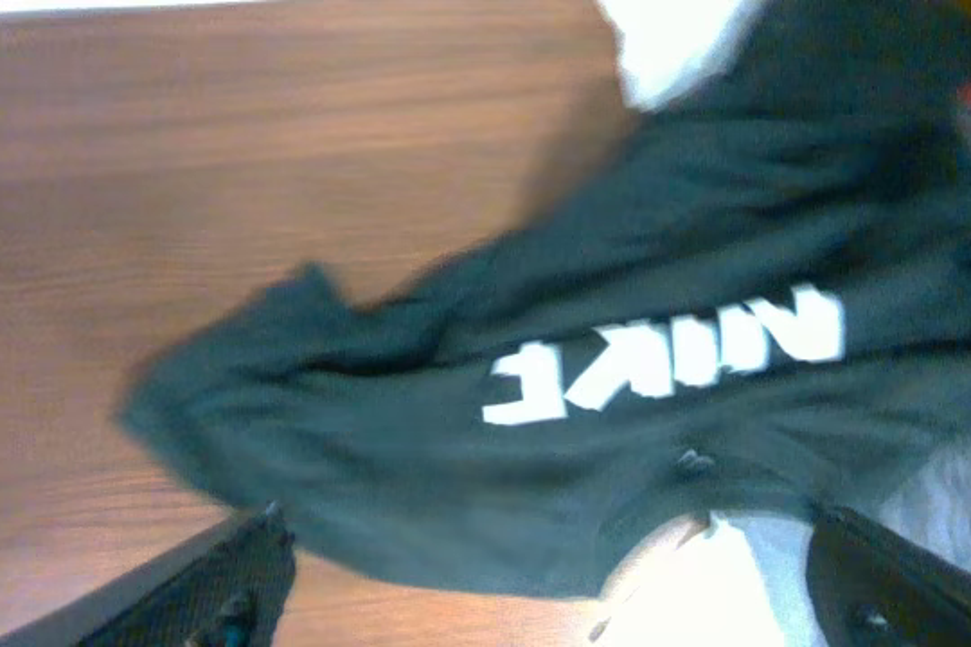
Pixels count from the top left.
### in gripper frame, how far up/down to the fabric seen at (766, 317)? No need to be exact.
10 centimeters down

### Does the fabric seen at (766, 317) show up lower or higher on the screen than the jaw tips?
higher

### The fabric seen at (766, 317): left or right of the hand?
right

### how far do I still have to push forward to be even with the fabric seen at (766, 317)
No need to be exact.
31 centimeters

